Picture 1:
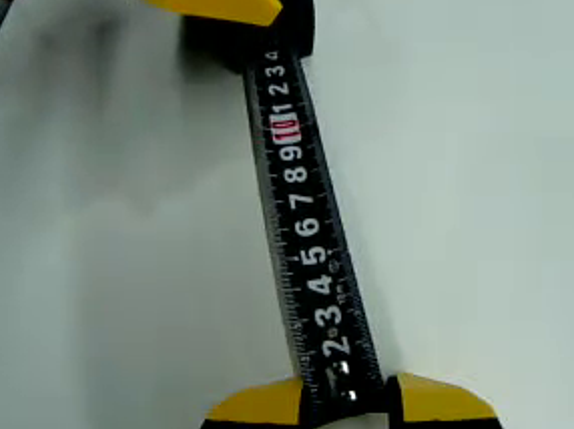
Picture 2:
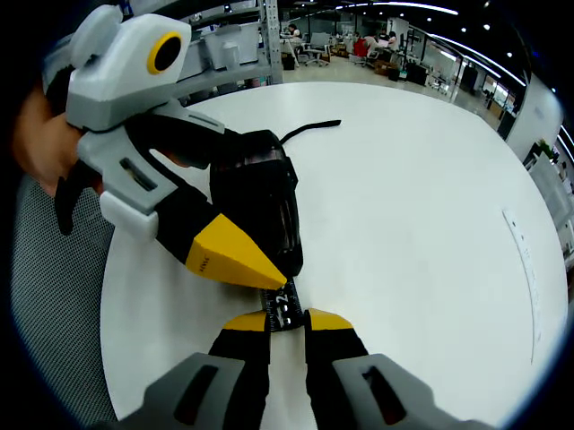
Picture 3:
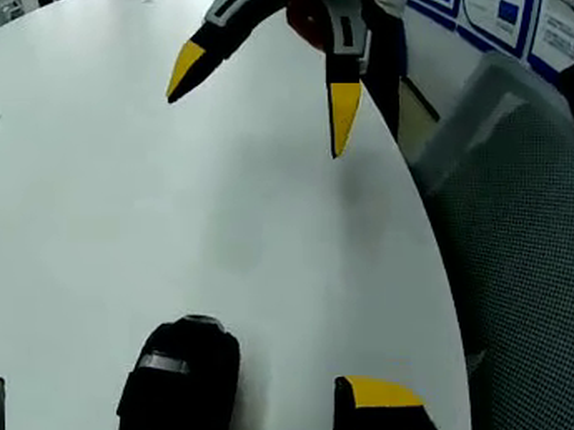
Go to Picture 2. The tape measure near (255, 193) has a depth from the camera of 3.5 in.
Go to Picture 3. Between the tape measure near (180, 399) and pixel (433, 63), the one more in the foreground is the tape measure near (180, 399).
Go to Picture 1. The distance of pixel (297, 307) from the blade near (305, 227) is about 1.0 in.
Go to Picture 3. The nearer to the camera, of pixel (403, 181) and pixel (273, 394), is pixel (273, 394).
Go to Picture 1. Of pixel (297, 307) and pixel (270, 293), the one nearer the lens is pixel (297, 307).
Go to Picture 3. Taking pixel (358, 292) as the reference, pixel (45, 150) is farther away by 2.4 in.
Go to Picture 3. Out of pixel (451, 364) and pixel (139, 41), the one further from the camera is pixel (139, 41).
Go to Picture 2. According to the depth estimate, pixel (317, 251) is 5.8 in from the camera.
